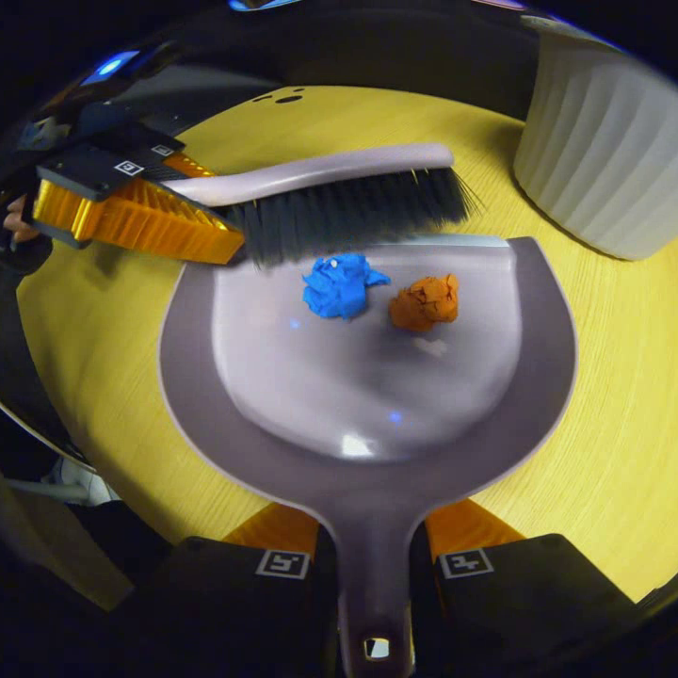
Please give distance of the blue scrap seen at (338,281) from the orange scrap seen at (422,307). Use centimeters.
Around 4.9 centimeters.
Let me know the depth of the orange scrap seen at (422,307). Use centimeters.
Estimated at 15.7 centimeters.
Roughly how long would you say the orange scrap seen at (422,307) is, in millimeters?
Looks like 40 millimeters.
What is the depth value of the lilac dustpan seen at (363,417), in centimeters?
15.3 centimeters or so.
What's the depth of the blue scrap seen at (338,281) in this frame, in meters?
Roughly 0.164 meters from the viewpoint.
